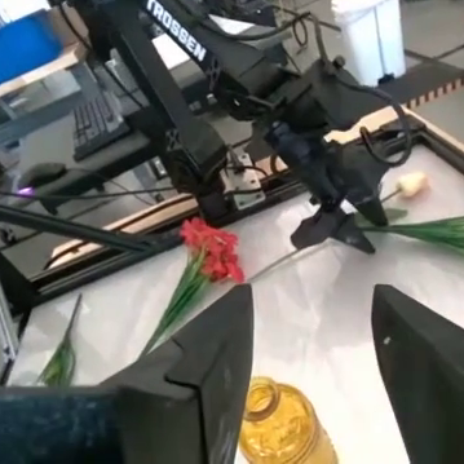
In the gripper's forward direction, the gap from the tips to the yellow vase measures 13.7 cm.
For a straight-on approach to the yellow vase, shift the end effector 0.5 cm to the left and 19.3 cm down.
